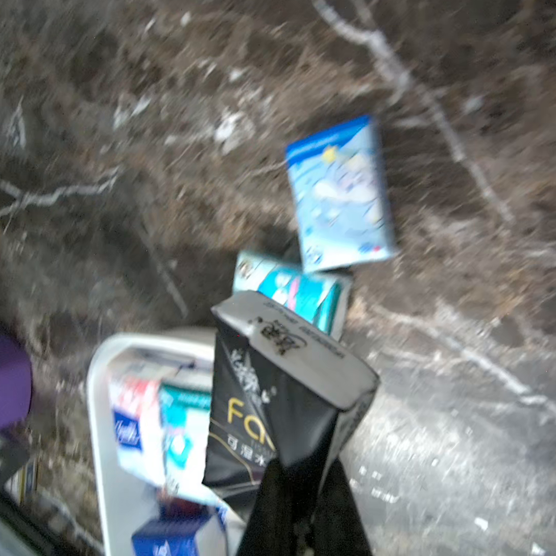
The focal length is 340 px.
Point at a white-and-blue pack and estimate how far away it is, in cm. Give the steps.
Location: (336, 160)
Endpoints: (295, 201), (385, 186)
Span in pixels = √((385 - 295)² + (201 - 186)²) = 91 px
Real span ≈ 5.2 cm
Depth = focal length × real span / span in pixels = 340 × 5.2 / 91 = 19.4 cm
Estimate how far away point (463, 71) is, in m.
0.183
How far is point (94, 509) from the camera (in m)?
0.393
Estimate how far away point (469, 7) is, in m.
0.178
